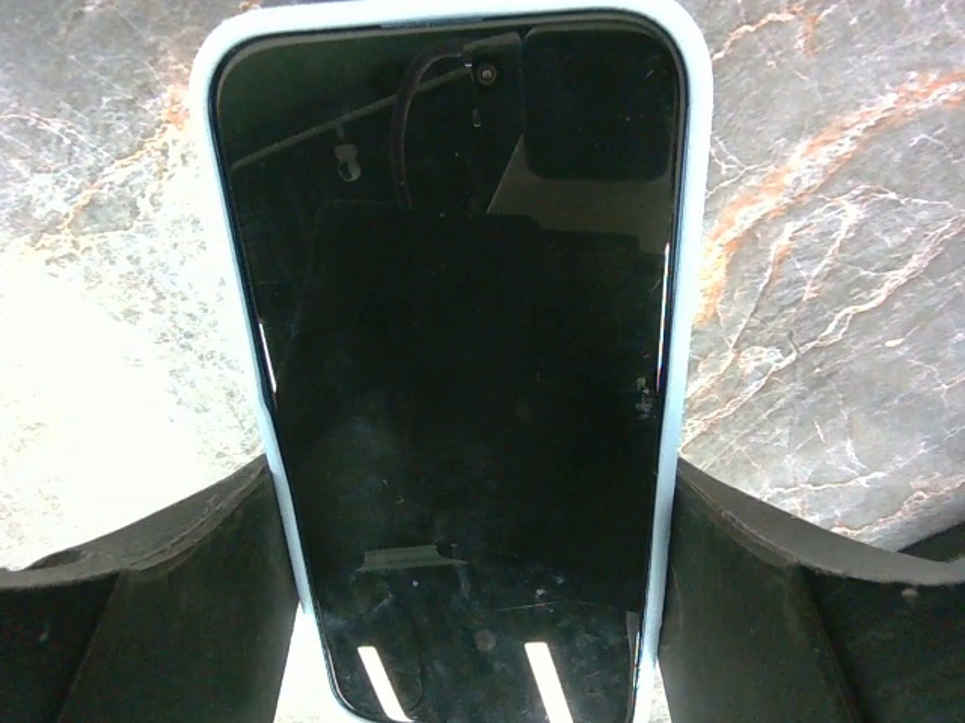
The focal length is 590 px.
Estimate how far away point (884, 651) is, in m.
0.06
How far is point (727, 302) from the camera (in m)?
0.14
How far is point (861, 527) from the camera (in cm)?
17.3
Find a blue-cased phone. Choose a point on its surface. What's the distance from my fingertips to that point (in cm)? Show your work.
Where the fingertips would meet: at (472, 445), depth ≈ 14.9 cm
Blue-cased phone: at (471, 347), depth ≈ 10.9 cm
Forward = object depth - fingertip depth = 10.9 - 14.9 = -4.0 cm
Right of the fingertips ≈ 0.0 cm
Down from the fingertips ≈ -2.4 cm
Distance = √(forward² + right² + down²) = √((-4.0)² + 0.0² + (-2.4)²) = 4.7 cm
